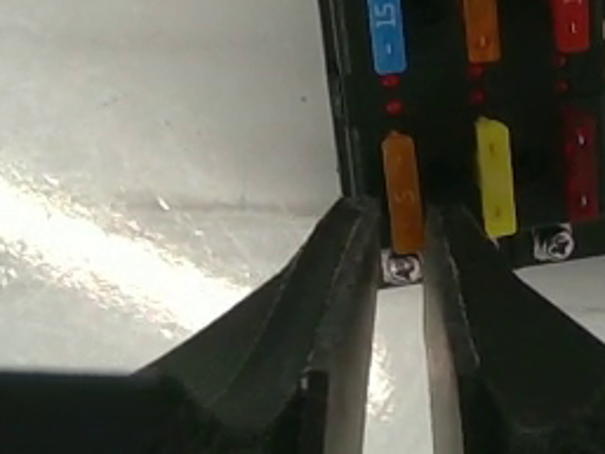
Seen from the camera, the spot at (453, 31) lies at a depth of 151 mm.
Between the spot at (104, 74) and the spot at (286, 354), the one lying at greater depth is the spot at (104, 74).
The fuse box at (500, 31) lies at roughly 151 mm from the camera.
The spot at (156, 88) sits 173 mm from the camera.
